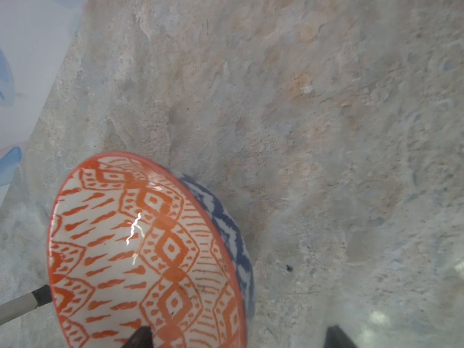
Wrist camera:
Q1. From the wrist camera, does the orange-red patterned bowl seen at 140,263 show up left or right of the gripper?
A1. It's left for the orange-red patterned bowl seen at 140,263.

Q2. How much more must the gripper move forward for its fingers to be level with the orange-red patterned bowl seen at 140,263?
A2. Approx. 0.069 meters.

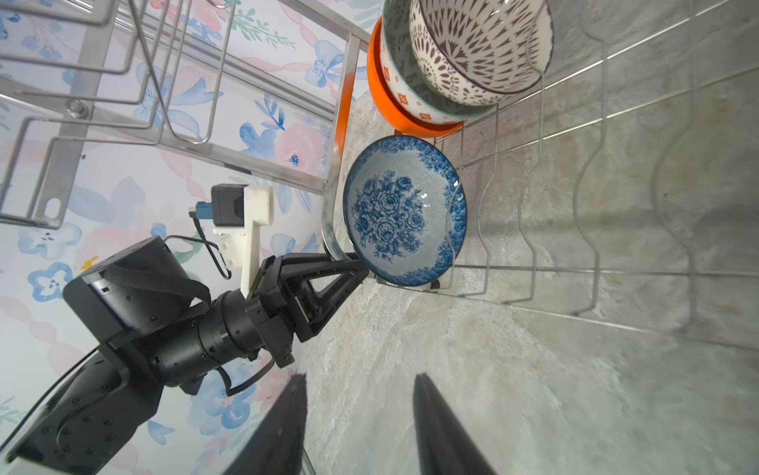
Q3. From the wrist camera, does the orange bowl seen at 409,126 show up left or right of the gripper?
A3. It's right for the orange bowl seen at 409,126.

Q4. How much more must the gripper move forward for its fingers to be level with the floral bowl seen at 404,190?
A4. Approx. 0.185 meters.

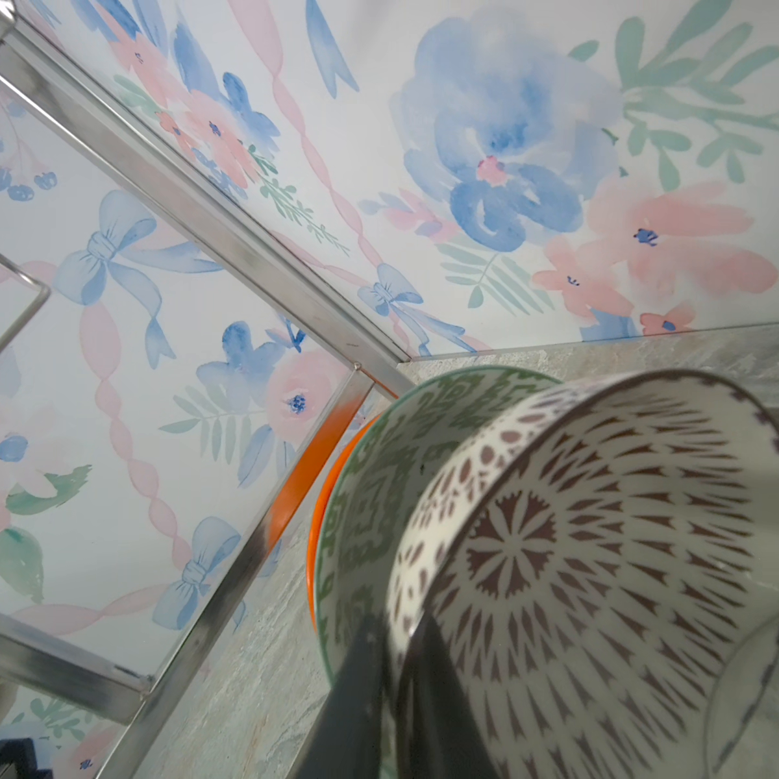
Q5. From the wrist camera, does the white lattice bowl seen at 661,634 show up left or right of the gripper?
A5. It's right for the white lattice bowl seen at 661,634.

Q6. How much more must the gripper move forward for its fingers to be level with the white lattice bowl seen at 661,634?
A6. Approx. 0.021 meters.

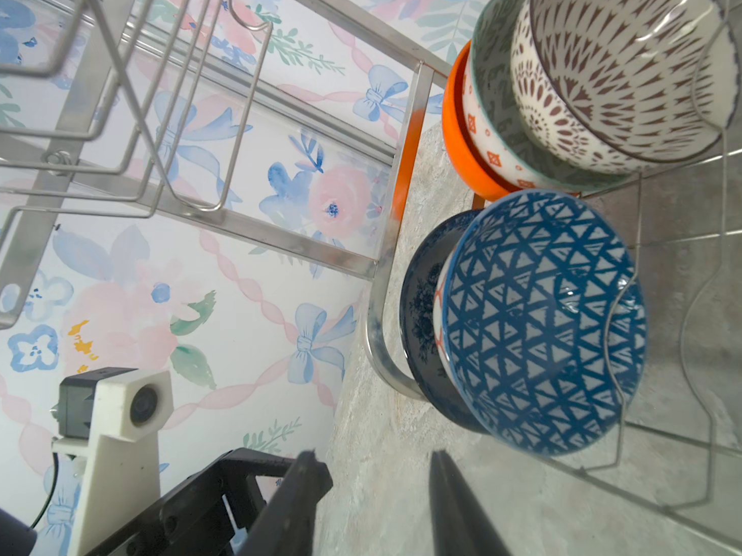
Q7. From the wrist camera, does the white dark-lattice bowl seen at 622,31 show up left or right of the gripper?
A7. It's right for the white dark-lattice bowl seen at 622,31.

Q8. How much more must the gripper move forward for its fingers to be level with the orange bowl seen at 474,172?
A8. Approx. 0.149 meters.

